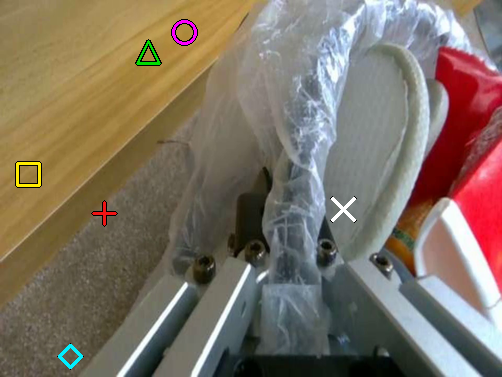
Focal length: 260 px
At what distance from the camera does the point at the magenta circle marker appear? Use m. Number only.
0.268
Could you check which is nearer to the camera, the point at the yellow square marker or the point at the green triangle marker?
point at the yellow square marker
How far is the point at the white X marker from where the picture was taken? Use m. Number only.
0.135
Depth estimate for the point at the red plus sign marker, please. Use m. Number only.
0.280
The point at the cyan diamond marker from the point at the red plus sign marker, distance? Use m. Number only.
0.109
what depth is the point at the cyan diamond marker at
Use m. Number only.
0.244
